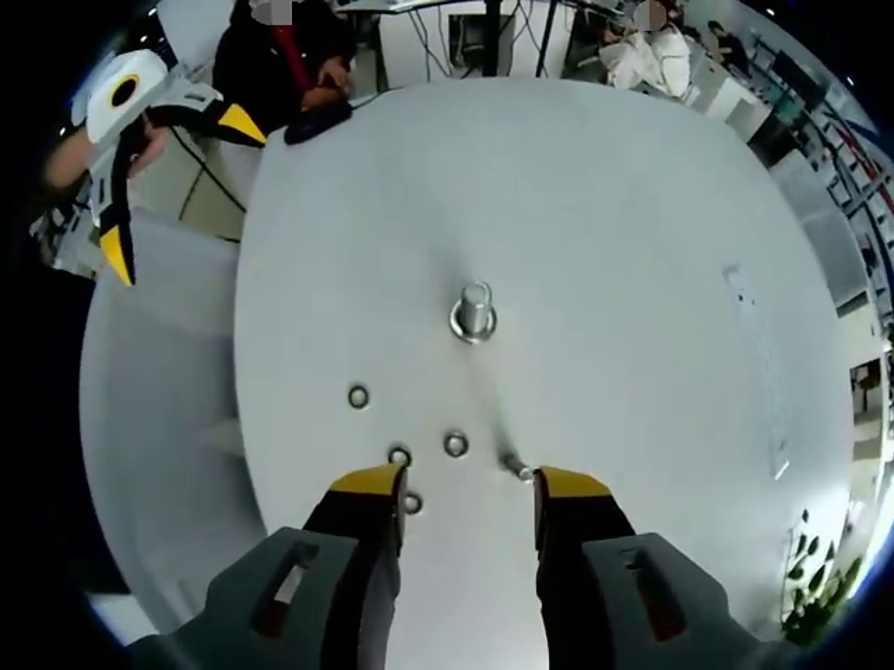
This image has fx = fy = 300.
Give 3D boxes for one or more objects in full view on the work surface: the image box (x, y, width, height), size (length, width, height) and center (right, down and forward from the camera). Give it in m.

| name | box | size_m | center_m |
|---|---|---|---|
| small silver screw | [457, 282, 35, 54] | [0.019, 0.017, 0.066] | [0.018, -0.013, 0.204] |
| silver metal bolt | [450, 282, 47, 61] | [0.032, 0.027, 0.066] | [0.018, -0.014, 0.204] |

